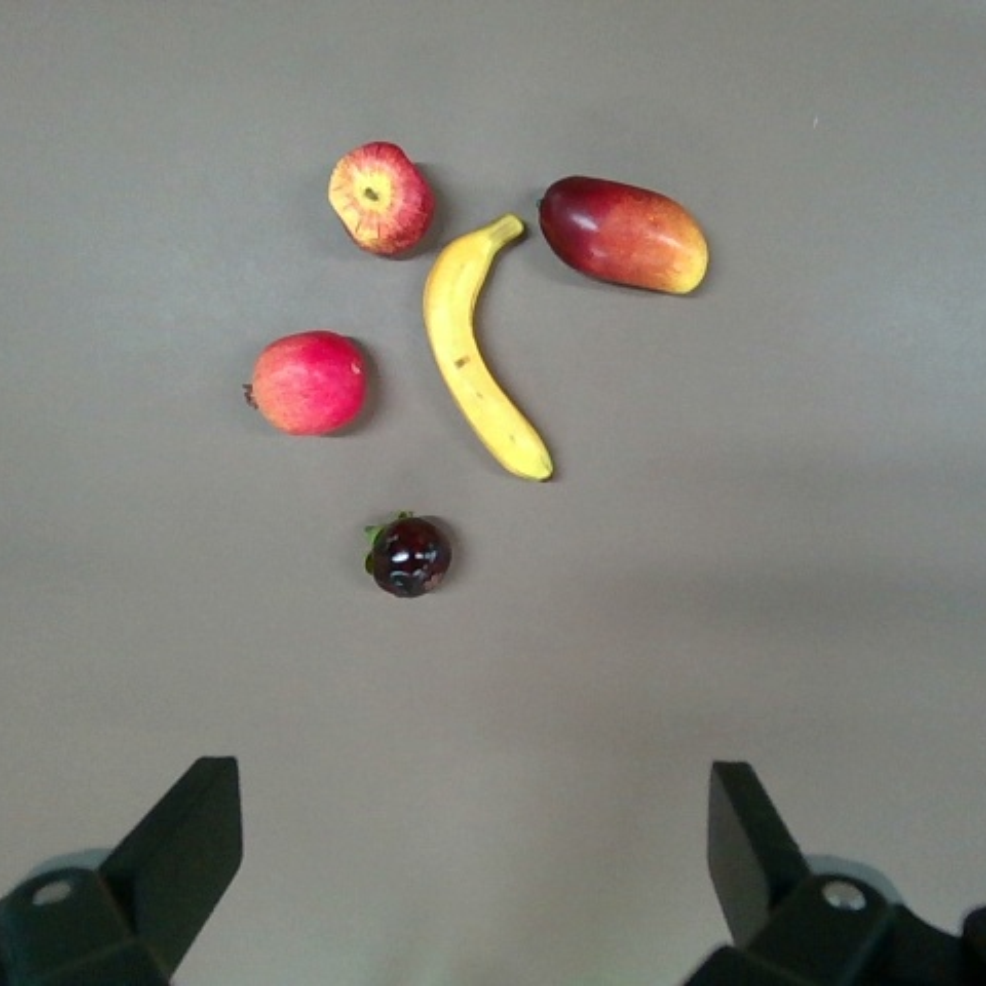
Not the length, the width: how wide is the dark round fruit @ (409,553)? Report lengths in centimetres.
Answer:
Best guess: 5.7 cm.
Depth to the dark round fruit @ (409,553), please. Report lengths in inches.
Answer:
22.9 in or so.
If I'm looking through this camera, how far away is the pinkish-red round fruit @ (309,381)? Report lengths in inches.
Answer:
Depth: 21.4 in.
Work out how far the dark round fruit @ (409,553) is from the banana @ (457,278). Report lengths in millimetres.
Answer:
Close to 199 mm.
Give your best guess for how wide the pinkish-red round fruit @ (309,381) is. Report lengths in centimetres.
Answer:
roughly 7.7 cm
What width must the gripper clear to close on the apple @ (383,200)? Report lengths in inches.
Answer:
2.4 in
